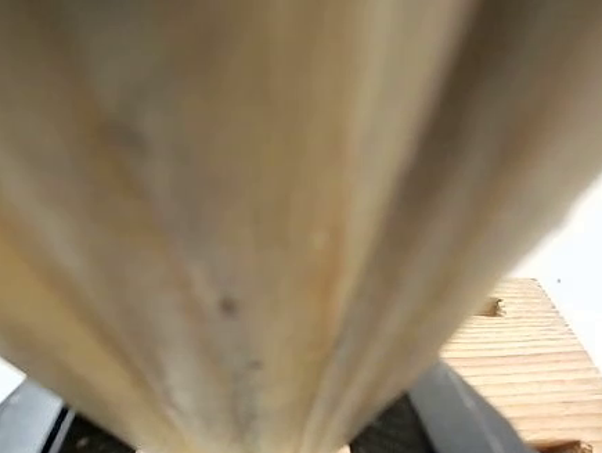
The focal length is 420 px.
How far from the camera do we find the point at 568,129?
0.045 meters

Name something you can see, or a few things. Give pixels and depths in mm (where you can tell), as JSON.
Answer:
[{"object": "board", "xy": [540, 421]}, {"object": "held leg", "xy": [234, 172], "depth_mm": 40}]

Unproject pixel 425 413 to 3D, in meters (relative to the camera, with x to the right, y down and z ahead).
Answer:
(0.019, 0.028, 0.062)

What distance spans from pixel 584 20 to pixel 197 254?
4.0 cm

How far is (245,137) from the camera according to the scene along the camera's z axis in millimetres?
39

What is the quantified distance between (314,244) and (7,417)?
2.16 inches

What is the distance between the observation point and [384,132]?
1.62 inches

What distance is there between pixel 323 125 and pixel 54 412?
5.8 cm

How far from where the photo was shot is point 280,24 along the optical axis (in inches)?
1.39

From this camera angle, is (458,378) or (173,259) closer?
(173,259)

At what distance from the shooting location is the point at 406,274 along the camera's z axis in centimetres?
5.0

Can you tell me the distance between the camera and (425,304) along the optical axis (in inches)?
2.14

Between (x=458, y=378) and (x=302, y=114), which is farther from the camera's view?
(x=458, y=378)

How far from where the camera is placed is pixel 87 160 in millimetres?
38

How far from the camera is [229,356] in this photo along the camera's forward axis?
0.052m

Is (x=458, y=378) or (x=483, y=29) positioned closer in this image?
(x=483, y=29)

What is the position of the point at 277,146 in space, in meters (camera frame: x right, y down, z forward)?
(-0.002, -0.007, 0.040)

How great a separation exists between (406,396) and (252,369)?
0.088 ft
